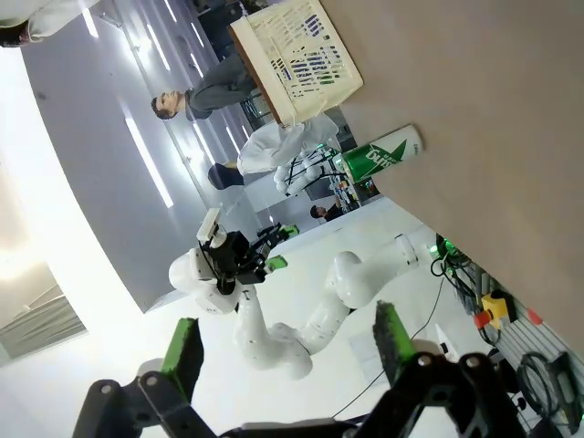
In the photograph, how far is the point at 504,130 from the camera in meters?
0.257

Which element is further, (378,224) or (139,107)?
(139,107)

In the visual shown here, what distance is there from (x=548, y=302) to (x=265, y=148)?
5.680ft

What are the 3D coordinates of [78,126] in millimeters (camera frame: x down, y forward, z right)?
(-819, 2178, -1750)

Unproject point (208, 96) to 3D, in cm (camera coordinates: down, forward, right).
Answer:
(-76.9, 178.0, -49.4)

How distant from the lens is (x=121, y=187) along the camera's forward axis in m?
2.543

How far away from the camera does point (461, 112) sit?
0.324 meters

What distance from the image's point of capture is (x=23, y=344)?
7.411 ft

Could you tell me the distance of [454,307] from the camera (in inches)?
64.97

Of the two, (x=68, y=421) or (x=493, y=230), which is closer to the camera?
(x=493, y=230)

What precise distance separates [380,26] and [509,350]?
86.1 cm

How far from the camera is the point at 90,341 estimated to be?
7.203 feet

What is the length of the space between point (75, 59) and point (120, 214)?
5.446ft

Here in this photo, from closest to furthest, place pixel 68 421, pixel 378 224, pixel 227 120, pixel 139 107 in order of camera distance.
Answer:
pixel 378 224, pixel 68 421, pixel 139 107, pixel 227 120

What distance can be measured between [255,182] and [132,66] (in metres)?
3.180

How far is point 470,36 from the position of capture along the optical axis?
22.9 centimetres

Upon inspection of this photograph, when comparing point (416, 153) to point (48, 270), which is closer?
point (416, 153)

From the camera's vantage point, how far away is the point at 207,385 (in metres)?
2.235

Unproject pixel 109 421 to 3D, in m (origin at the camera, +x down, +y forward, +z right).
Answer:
(0.055, 0.070, -0.051)

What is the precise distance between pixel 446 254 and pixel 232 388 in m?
2.002

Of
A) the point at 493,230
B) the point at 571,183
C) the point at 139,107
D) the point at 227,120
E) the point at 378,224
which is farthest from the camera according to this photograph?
the point at 227,120

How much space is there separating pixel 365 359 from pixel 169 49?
5823mm

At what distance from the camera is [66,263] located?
202.1 cm
